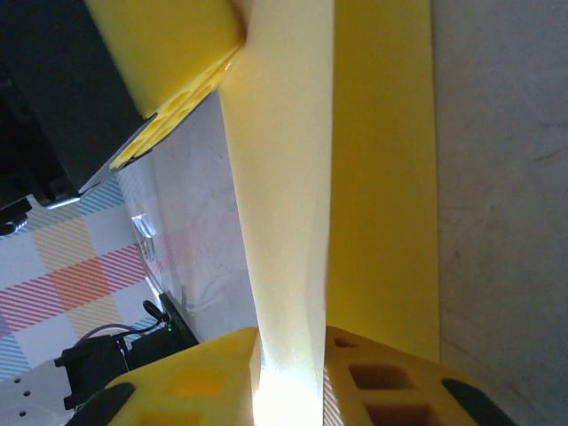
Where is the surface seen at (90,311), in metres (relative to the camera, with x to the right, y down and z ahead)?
(-0.384, 0.196, 0.700)

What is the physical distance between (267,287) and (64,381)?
1.153 feet

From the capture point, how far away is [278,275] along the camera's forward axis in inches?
5.39

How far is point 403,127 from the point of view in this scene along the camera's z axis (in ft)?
0.223

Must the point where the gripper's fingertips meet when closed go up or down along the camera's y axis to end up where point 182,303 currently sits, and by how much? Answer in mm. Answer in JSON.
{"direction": "down", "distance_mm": 71}

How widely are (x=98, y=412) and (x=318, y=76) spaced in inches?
3.16

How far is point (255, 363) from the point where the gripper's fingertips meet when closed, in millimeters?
14

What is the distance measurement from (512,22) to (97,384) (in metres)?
0.463

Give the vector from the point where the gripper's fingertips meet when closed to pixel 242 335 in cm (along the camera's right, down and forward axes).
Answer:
(-1.0, -0.6, -0.9)

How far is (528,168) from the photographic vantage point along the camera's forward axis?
53 millimetres

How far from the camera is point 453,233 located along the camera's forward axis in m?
0.068

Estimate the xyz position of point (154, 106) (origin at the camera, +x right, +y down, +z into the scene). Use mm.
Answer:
(-33, -29, 92)

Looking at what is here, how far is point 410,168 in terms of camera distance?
70 mm

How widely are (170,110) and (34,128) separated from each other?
41 millimetres

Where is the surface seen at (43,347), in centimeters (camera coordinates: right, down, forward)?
(-45.6, 25.7, 66.7)

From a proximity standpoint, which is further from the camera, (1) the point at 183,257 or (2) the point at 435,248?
(1) the point at 183,257

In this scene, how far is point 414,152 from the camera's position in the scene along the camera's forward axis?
0.223ft

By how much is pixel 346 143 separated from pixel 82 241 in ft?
2.315

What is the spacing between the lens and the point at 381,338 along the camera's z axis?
95 mm

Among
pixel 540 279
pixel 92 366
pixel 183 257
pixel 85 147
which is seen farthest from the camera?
pixel 92 366

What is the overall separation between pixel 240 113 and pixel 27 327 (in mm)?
735

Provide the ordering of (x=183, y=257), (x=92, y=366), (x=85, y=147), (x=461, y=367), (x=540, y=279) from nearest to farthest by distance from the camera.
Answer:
(x=540, y=279)
(x=461, y=367)
(x=85, y=147)
(x=183, y=257)
(x=92, y=366)

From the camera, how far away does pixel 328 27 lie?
7.5cm

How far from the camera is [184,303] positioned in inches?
15.65

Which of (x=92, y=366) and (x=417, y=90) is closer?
(x=417, y=90)

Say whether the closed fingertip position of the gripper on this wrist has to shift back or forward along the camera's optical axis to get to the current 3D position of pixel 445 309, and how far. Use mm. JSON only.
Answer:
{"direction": "back", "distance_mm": 17}

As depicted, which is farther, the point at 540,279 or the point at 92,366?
the point at 92,366
